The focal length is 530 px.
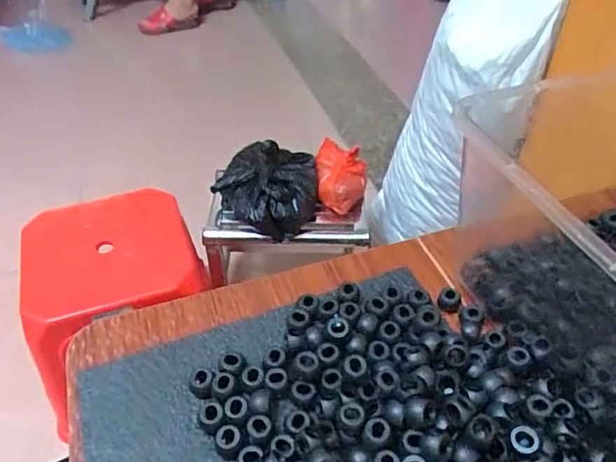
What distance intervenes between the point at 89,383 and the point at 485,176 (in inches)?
12.09

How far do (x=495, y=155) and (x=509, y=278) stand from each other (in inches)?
3.82

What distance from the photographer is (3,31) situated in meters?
1.978

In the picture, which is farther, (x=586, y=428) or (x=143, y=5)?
(x=143, y=5)

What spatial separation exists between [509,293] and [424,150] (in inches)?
22.95

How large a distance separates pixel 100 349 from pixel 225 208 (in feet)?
1.941

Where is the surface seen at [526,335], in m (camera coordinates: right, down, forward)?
(0.148, 0.071, 0.356)

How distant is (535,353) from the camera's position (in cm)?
34.4

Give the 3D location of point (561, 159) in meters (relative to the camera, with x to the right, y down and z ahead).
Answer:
(0.344, -0.097, 0.716)

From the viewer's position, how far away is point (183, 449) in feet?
1.026

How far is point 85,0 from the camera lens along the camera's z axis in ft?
7.975

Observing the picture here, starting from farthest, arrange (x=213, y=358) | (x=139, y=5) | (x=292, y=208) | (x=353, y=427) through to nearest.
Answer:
(x=139, y=5), (x=292, y=208), (x=213, y=358), (x=353, y=427)

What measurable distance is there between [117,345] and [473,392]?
0.239 metres

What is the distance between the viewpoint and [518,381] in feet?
1.080

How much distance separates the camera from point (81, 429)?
323 mm

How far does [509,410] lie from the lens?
0.299 m

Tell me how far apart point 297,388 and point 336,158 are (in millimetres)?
705

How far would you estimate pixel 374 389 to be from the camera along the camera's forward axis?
1.062 feet

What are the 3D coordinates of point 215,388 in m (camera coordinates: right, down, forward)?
(-0.057, 0.098, 0.327)

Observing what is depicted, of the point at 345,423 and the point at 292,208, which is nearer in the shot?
the point at 345,423

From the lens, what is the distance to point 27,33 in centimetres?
198.5

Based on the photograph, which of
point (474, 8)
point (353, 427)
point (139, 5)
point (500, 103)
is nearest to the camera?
point (353, 427)

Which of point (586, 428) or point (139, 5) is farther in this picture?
point (139, 5)
